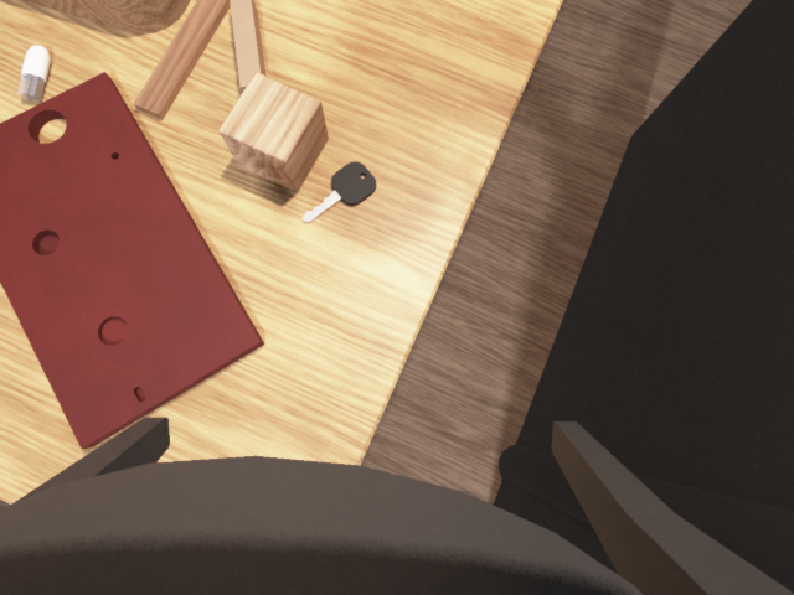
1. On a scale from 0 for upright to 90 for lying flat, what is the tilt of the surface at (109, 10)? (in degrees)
about 0 deg
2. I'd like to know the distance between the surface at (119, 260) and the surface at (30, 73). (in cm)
about 15.0 cm
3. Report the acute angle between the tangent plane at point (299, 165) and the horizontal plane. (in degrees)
about 90 deg
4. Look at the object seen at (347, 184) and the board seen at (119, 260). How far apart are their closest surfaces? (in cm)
about 6.1 cm
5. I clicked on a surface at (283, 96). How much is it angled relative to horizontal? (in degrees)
about 0 deg
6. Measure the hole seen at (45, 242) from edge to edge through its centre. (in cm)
about 1.7 cm
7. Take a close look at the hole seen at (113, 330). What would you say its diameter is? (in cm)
about 1.8 cm
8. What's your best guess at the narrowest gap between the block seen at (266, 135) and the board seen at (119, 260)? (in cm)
about 4.3 cm
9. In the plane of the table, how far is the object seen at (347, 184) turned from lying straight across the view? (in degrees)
about 39 deg
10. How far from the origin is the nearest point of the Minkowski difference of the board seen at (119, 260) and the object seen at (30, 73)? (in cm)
about 0.9 cm
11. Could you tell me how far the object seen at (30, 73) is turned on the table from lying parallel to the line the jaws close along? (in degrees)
about 88 deg
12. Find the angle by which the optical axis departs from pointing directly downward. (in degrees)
about 13 deg
